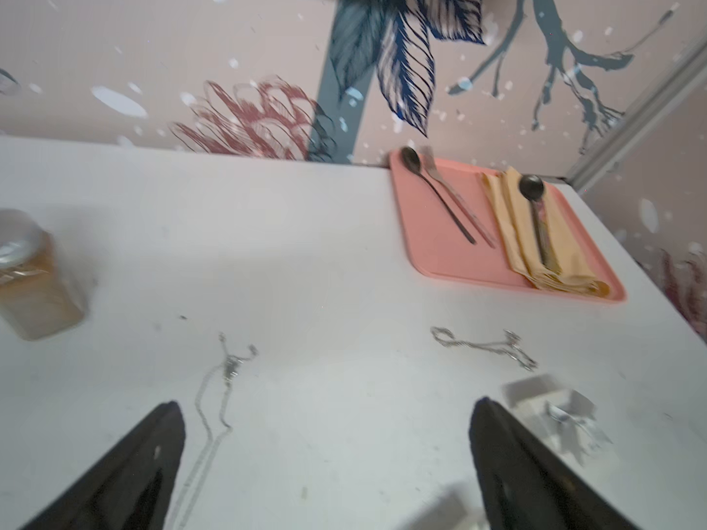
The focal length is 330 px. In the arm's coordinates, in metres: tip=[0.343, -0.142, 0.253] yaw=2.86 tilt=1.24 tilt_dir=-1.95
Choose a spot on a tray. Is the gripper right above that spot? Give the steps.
Tray: pixel (443, 255)
Where the gripper would land: (248, 509)
Error right in the picture: about 0.246 m
Error up in the picture: about 0.284 m
Picture right, in the arm's axes = (cos(yaw), sin(yaw)) = (cos(2.86), sin(2.86)) = (-0.961, 0.278)
Picture up, in the arm's axes = (-sin(yaw), cos(yaw)) = (-0.278, -0.961)
Move = error right * picture right + error up * picture up = 0.246 * (-0.961, 0.278) + 0.284 * (-0.278, -0.961) = (-0.315, -0.205) m
Target = tip + move = (0.343, -0.142) + (-0.315, -0.205) = (0.028, -0.347) m
Length of the move = sqrt((-0.315)^2 + (-0.205)^2) = 0.376 m
Lined up (within 0.02 m)? 0.376 >= 0.02, so no
